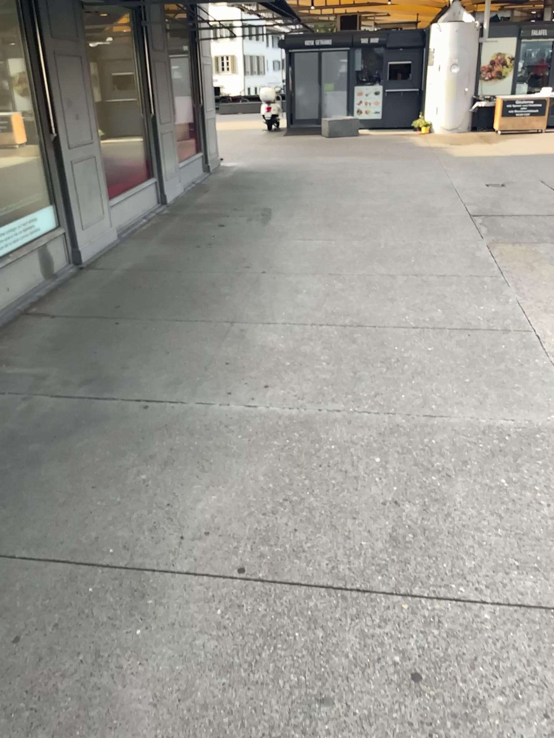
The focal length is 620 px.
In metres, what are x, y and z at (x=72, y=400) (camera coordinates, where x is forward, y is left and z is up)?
(3.09, 1.01, -0.20)

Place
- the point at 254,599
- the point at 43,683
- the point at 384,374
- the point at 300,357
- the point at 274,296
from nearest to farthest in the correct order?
the point at 43,683, the point at 254,599, the point at 384,374, the point at 300,357, the point at 274,296

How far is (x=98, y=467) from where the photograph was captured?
2.55 metres

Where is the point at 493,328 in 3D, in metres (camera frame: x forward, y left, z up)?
(3.82, -1.34, 0.20)

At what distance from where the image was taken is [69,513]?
2.28m

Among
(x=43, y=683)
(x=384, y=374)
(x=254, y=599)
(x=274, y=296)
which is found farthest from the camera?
(x=274, y=296)

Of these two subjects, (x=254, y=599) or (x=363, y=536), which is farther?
(x=363, y=536)

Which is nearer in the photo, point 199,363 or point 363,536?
point 363,536

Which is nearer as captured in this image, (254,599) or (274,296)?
(254,599)

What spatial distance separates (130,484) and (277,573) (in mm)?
767

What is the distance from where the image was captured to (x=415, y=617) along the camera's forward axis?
180 centimetres

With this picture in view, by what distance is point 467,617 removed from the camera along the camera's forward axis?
1.80 meters

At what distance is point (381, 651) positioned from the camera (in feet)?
5.57

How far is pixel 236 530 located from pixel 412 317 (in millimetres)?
2290

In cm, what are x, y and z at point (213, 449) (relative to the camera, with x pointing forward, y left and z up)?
(265, 27, -38)

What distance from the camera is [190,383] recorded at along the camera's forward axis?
3.23 m

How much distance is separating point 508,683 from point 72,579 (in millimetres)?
1305

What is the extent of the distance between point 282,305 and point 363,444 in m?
1.80

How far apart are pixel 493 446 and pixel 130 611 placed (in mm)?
1601

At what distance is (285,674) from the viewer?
1643mm

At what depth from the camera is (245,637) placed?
175 centimetres

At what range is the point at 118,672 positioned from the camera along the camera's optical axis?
1.66m

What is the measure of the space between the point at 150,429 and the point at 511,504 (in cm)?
155
